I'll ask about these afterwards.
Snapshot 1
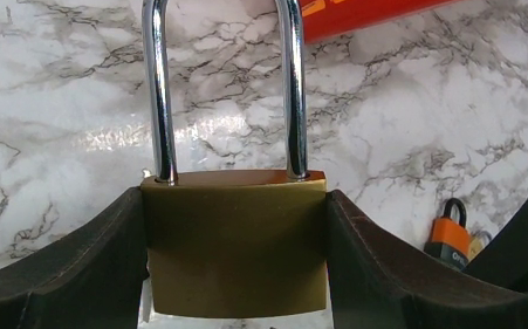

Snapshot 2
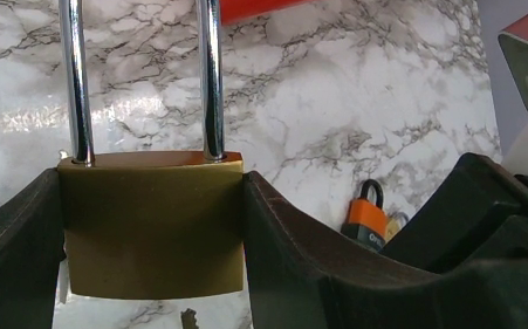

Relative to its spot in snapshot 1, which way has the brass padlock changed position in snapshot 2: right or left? left
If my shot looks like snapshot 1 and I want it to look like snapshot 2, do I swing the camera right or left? right
